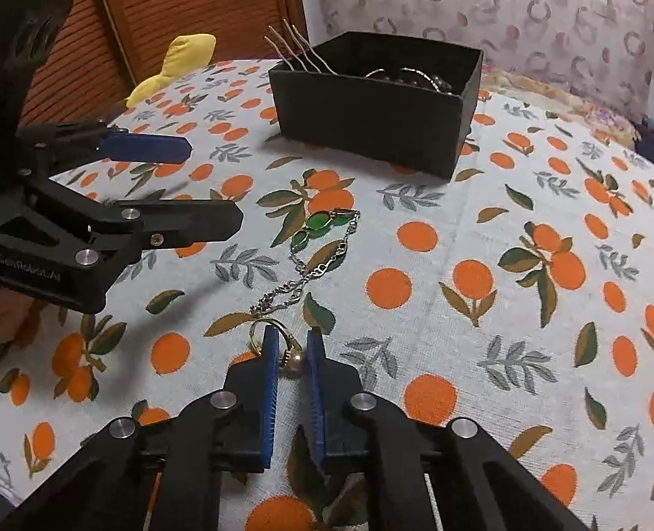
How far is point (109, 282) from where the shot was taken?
80 millimetres

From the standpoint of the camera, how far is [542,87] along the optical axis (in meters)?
0.902

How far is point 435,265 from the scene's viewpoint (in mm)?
151

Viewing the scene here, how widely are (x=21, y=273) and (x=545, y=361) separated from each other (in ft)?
0.651

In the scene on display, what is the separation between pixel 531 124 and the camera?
0.232 metres

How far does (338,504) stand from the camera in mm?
92

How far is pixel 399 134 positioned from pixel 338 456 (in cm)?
17.2

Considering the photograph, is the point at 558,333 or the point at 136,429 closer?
the point at 136,429

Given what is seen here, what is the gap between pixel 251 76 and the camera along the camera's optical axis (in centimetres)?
34.2

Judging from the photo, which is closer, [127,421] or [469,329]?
[127,421]

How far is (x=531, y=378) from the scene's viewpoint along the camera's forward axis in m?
0.112

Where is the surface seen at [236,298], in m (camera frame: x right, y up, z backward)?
(-0.042, -0.016, -0.150)

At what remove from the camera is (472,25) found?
1385mm

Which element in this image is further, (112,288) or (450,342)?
(112,288)

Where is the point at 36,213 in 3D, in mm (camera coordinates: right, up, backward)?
(-93, 16, -73)

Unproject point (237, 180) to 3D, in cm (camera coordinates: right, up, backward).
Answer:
(-5.9, 5.6, -20.6)

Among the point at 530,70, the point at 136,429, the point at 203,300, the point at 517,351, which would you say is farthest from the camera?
the point at 530,70

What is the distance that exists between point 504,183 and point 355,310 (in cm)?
13.3

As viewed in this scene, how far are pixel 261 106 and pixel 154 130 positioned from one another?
4.61 inches

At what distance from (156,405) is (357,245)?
121 mm

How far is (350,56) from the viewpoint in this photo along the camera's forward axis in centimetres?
26.0

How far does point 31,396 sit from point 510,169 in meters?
0.331

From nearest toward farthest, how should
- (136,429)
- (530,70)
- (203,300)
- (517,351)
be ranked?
1. (136,429)
2. (517,351)
3. (203,300)
4. (530,70)
